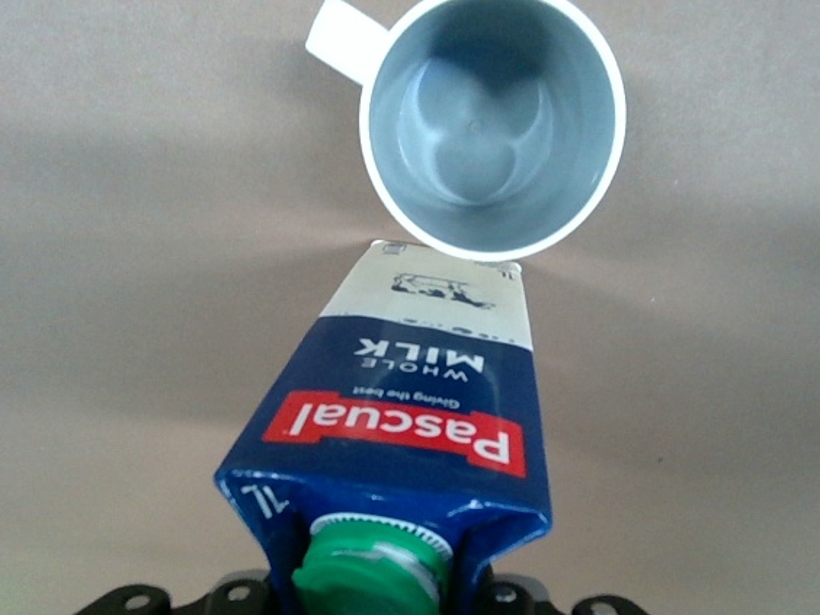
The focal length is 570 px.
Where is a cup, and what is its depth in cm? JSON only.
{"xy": [493, 98], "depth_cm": 25.6}
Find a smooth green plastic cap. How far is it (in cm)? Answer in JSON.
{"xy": [371, 582], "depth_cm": 10.2}
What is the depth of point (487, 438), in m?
0.120
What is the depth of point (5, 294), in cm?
30.0
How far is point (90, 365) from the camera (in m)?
0.316
